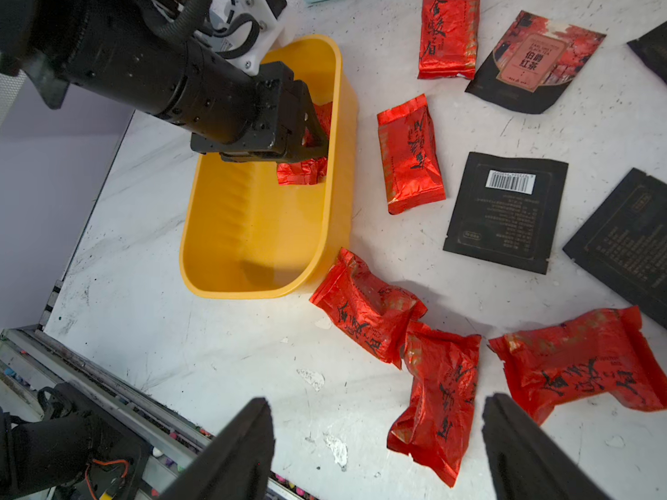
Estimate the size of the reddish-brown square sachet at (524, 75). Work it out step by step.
True size ≈ 9.0 cm
Endpoints: (503, 106), (563, 23)
Apparent size = √((563 - 503)² + (106 - 23)²) = 102 px
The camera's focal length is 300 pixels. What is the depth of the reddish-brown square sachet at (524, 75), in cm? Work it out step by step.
Depth = focal length × true size / apparent size = 300 × 9.0 / 102 = 26.5 cm
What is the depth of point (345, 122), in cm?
29.0
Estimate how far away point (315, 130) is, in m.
0.275
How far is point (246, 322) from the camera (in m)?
0.321
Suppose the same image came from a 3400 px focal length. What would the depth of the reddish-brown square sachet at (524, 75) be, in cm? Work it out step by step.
Depth = focal length × true size / apparent size = 3400 × 9.0 / 102 = 300.0 cm
